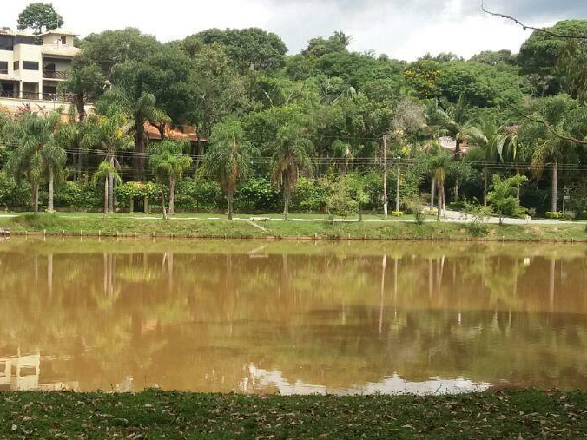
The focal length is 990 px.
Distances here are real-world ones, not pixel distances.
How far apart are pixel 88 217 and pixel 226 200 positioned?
42.9 feet

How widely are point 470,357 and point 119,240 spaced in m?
35.0

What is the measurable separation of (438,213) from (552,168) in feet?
39.2

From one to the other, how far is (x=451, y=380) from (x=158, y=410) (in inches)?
291

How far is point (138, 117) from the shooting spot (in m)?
66.2

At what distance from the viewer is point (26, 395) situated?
10008 millimetres

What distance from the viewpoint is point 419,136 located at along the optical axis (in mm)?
71785

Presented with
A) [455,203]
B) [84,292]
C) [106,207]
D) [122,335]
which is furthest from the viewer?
[455,203]

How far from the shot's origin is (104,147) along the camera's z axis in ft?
211

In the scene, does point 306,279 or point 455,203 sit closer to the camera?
point 306,279

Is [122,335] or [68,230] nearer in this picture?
[122,335]

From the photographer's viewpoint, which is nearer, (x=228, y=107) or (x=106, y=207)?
(x=106, y=207)

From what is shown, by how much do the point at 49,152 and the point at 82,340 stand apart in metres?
39.2

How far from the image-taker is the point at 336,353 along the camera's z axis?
17.9m

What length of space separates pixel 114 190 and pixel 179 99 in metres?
12.8

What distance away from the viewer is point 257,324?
21.6 metres

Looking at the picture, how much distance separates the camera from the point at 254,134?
71.2 metres

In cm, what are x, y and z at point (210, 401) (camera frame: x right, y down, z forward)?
(-82, 180, 975)

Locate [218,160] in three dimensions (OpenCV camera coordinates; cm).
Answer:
(-460, -364, 6039)

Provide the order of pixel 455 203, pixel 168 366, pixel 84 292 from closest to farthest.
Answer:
pixel 168 366
pixel 84 292
pixel 455 203

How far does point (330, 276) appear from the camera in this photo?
1363 inches

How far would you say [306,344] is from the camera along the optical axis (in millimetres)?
18862

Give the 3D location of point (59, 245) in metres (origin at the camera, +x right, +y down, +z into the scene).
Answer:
(-11.03, 1.17, 45.89)
